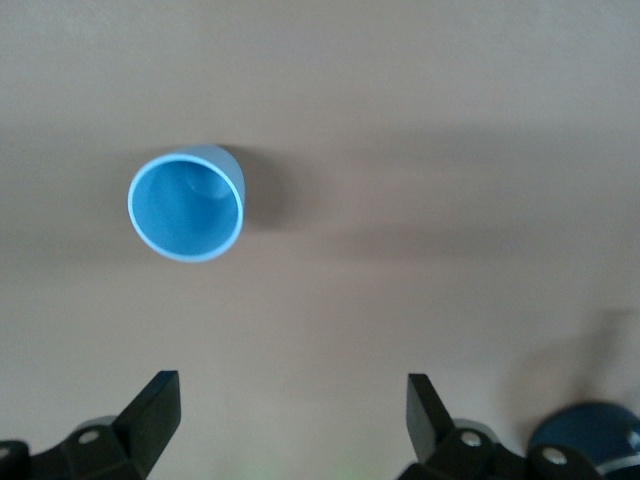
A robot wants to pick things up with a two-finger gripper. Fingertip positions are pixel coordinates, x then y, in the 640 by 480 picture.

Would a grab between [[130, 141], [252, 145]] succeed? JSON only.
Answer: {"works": false, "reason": "slips"}

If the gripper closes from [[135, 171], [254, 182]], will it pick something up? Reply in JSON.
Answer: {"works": true}

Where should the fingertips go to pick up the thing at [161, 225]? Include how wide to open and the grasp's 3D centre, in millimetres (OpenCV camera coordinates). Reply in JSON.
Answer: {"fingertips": [[144, 161], [243, 233]], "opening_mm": 90, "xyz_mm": [-97, -33, 297]}

